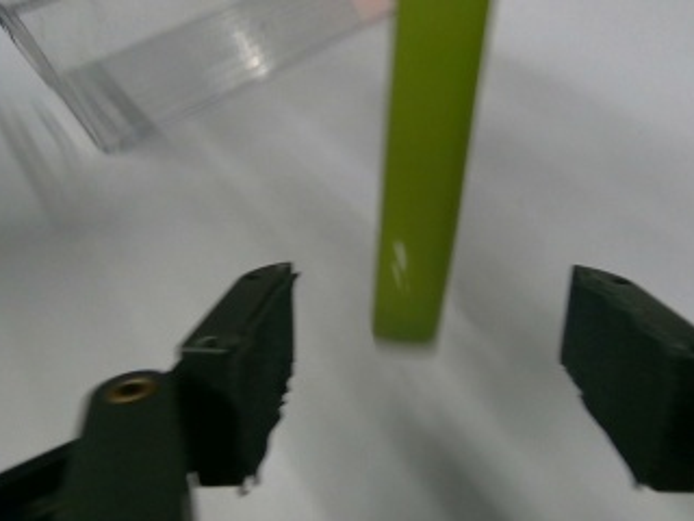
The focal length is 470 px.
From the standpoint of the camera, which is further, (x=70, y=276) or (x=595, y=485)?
(x=70, y=276)

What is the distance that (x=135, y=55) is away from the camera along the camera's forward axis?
1.002 feet

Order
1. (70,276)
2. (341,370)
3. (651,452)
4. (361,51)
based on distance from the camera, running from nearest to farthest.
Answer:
(651,452)
(341,370)
(70,276)
(361,51)

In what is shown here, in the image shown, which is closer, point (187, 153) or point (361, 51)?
point (187, 153)

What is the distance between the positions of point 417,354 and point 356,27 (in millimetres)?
223

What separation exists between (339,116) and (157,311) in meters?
0.13

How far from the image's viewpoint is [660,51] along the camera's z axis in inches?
9.46

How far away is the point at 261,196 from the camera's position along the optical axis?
216mm

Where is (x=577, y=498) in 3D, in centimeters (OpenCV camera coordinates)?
(6.5, 6.7, 12.7)

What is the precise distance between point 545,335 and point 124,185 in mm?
201

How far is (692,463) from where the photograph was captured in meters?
0.07

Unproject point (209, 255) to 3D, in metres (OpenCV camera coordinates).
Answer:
(-0.057, -0.002, 0.200)

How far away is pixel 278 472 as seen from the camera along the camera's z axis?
145 millimetres

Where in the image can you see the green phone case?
[426, 163]

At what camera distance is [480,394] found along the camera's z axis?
0.15 m

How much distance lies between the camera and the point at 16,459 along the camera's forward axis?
6.35 inches

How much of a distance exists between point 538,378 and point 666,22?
23.7 centimetres

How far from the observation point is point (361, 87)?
10.06 inches
